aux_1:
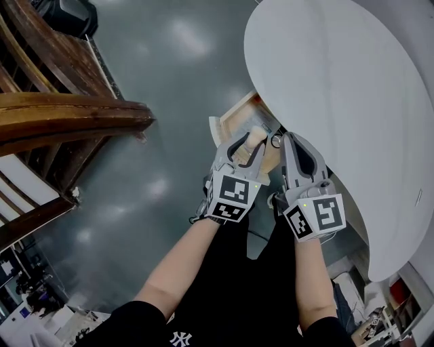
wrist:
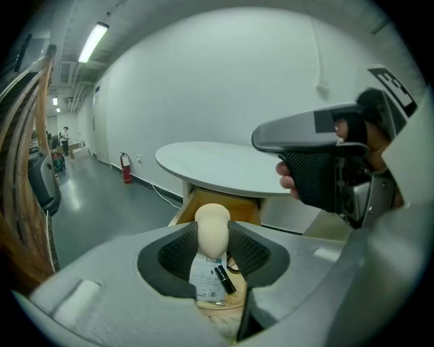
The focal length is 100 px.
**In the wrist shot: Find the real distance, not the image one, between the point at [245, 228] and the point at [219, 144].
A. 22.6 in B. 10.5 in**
A

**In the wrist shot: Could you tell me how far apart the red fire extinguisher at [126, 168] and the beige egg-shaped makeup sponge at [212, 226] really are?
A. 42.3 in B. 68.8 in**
B

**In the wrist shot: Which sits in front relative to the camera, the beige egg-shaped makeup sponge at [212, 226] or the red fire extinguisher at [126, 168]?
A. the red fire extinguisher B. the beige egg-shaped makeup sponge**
B

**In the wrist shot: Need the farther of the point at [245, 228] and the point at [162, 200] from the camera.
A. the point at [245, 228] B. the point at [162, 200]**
B

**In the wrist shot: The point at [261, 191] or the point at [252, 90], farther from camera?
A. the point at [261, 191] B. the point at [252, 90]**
B

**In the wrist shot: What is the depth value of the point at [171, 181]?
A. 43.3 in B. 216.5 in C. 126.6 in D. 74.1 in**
A

